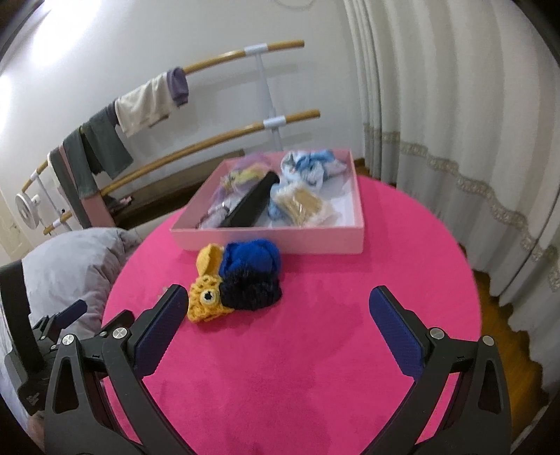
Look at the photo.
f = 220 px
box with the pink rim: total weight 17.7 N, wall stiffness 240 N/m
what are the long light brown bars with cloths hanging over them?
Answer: they're the wooden rails of a rack.
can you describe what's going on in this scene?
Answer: a black robot gripper is reaching over a bright pink round table with a few small soft-looking items in yellow, blue and black bunched together on it. behind them is a pink-rimmed box holding several more things, some in clear plastic. further back there's a rack with cloths hanging on wooden rails, and a pale curtain on the right.
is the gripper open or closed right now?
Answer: the gripper is open, with its black fingers spread apart.
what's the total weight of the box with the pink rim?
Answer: its total weight is 17.7 N.
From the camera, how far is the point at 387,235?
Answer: 289 millimetres.
